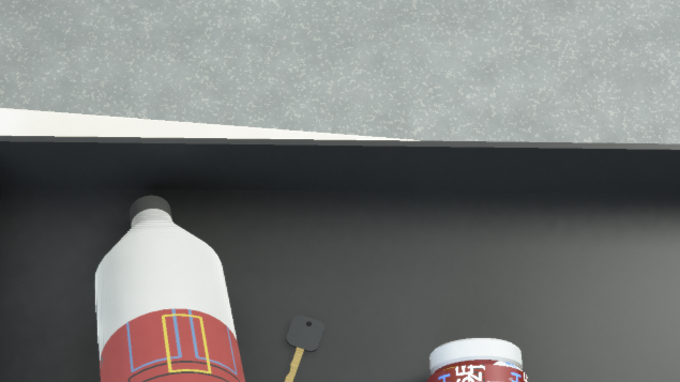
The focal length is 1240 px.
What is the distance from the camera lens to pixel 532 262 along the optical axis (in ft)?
3.019

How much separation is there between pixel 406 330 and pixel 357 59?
43.26 inches

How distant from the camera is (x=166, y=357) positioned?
724 millimetres

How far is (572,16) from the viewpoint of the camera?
2.006 m

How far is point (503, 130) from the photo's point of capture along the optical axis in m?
1.903

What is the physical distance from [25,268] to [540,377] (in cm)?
37.9

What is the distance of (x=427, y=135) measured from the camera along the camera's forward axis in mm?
1891

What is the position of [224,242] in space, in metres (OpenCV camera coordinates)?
(-0.085, 0.038, 0.913)

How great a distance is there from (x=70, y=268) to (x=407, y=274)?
24.6cm

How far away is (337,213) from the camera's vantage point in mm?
929

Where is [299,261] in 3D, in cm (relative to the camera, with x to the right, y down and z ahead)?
(-3.0, 5.2, 90.9)

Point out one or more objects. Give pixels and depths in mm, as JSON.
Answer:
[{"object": "bottle", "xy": [168, 346], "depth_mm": 732}, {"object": "key", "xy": [302, 342], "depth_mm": 878}]

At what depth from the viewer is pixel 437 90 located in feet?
6.326

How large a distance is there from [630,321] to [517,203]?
12.1 cm

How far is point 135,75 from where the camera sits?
75.11 inches
